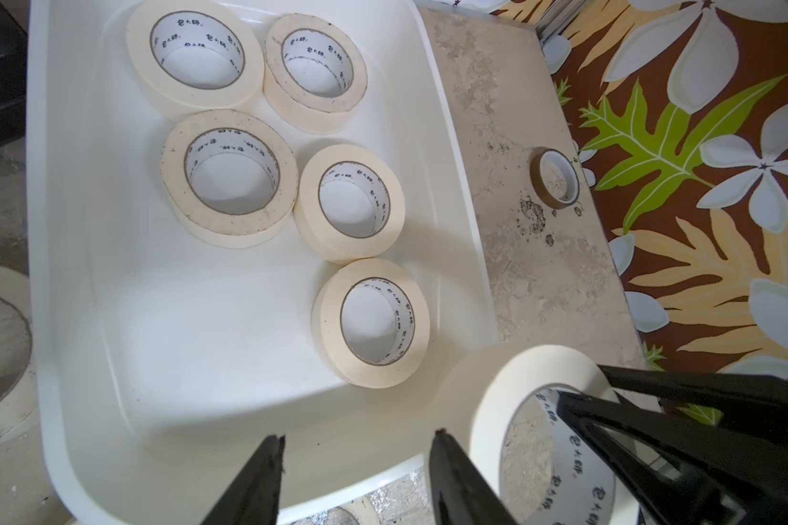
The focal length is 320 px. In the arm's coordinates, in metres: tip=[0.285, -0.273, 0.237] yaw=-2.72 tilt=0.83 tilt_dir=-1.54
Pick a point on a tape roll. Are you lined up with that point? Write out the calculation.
Tape roll: at (174, 23)
Where the gripper would land if it went straight down: (269, 401)
Offset right in the image ≈ -0.119 m
Offset up in the image ≈ 0.325 m
Image right, in the arm's axes = (cos(yaw), sin(yaw)) = (cos(-2.72), sin(-2.72)) = (-0.912, -0.409)
Image up, in the arm's axes = (-sin(yaw), cos(yaw)) = (0.409, -0.912)
Move = offset right · image right + offset up · image up = -0.119 · (-0.912, -0.409) + 0.325 · (0.409, -0.912) = (0.241, -0.248) m
Target = tip + move = (0.285, -0.273) + (0.241, -0.248) = (0.526, -0.521) m
Distance to move = √(0.241² + (-0.248)²) = 0.346 m
Lined up (within 0.02 m)? 0.346 ≥ 0.02, so no
